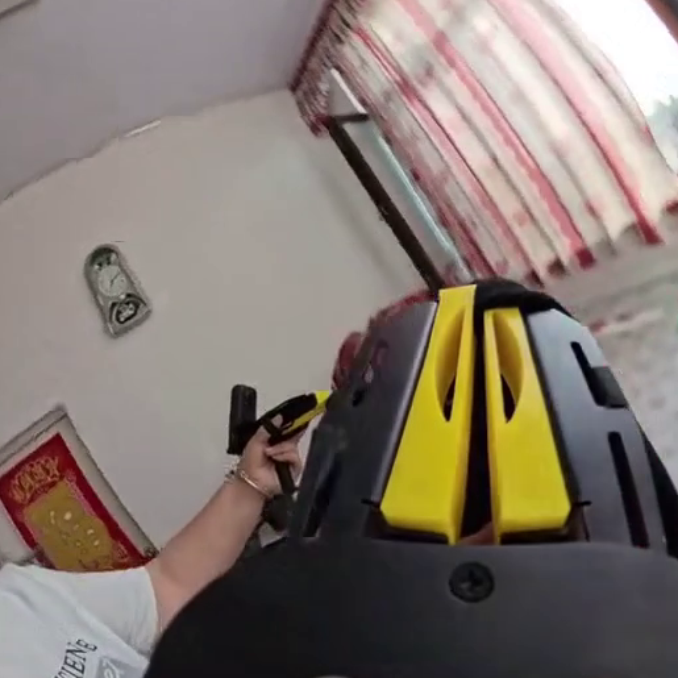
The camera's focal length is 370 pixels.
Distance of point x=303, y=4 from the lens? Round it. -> Depth: 206 centimetres.
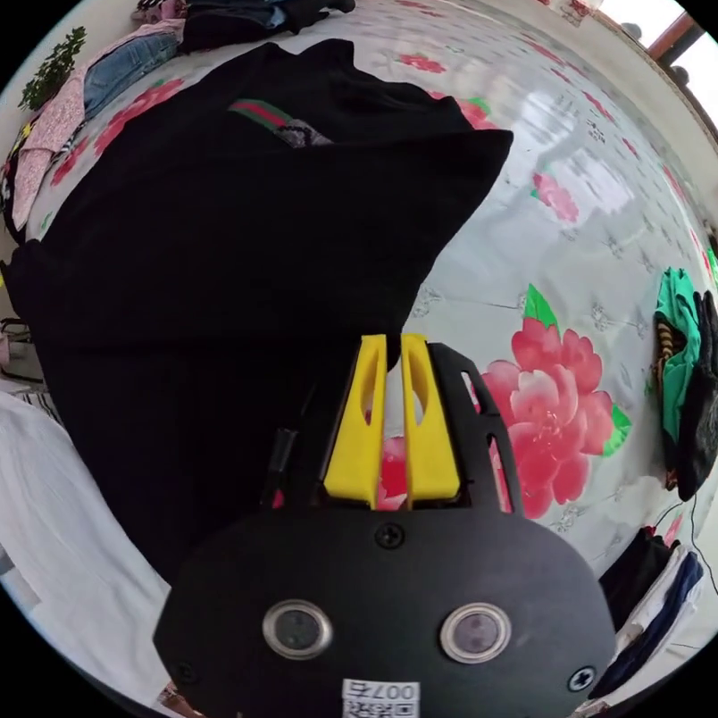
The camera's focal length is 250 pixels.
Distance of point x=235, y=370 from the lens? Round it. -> Depth: 19 centimetres.
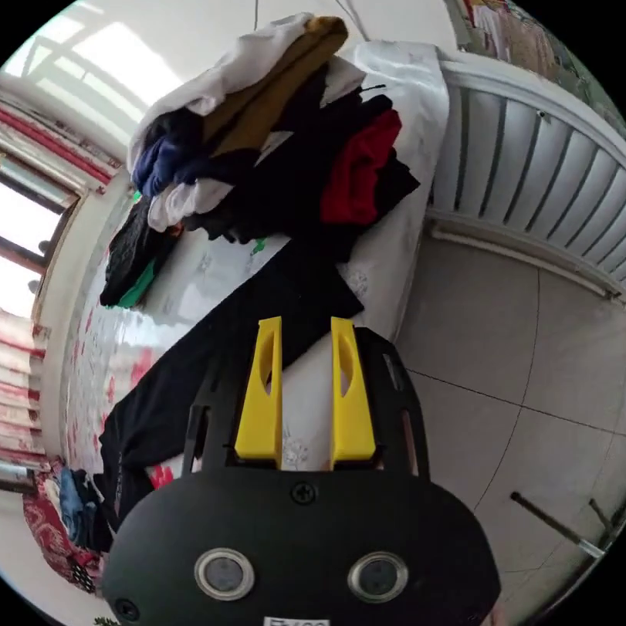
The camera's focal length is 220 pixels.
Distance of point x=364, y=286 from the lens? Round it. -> Depth: 26 centimetres.
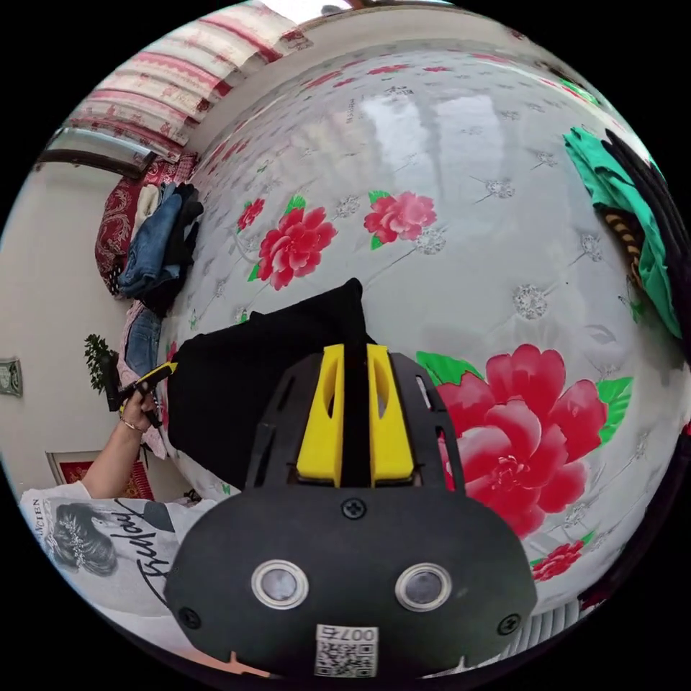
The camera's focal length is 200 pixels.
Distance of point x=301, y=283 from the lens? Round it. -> Depth: 26 centimetres.
